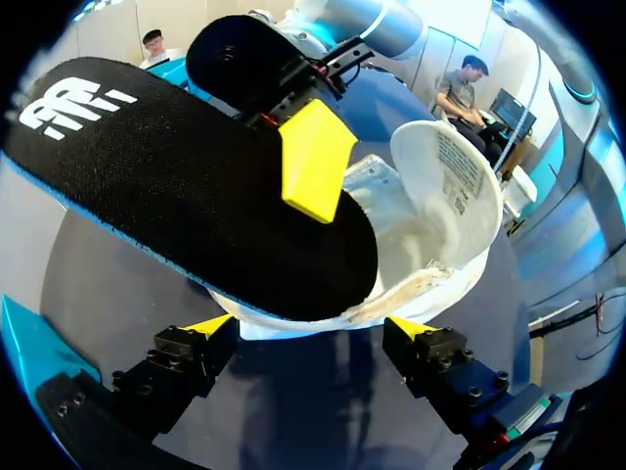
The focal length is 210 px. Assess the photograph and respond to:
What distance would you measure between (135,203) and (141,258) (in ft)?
0.792

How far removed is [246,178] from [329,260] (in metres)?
0.041

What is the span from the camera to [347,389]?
0.153 metres

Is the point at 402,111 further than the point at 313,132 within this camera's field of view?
Yes

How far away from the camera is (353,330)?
0.597 ft

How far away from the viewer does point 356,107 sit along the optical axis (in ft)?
1.339

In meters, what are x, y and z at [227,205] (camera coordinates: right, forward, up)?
(-0.023, 0.052, 0.009)

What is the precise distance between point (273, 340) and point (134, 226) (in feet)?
0.553

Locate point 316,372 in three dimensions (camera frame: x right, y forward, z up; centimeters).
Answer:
(0.5, 16.0, -12.0)

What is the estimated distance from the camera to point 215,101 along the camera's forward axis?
1.325ft

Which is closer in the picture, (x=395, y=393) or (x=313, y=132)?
(x=313, y=132)

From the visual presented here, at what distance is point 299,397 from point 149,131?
206 mm

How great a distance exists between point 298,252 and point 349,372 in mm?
157

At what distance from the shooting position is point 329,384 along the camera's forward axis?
155 mm

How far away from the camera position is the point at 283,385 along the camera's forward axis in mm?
152

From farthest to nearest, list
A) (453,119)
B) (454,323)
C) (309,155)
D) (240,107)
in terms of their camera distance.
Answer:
1. (453,119)
2. (454,323)
3. (240,107)
4. (309,155)

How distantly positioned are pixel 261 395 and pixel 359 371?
3.67 inches

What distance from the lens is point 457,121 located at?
1151 millimetres

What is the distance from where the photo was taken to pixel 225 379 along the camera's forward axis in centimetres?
14.9

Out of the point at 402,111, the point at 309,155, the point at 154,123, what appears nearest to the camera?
the point at 154,123

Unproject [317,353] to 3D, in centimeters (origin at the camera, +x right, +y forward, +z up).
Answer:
(0.6, 17.0, -10.4)

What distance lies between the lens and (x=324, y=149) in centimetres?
6.5

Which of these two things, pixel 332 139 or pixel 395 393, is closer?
pixel 332 139
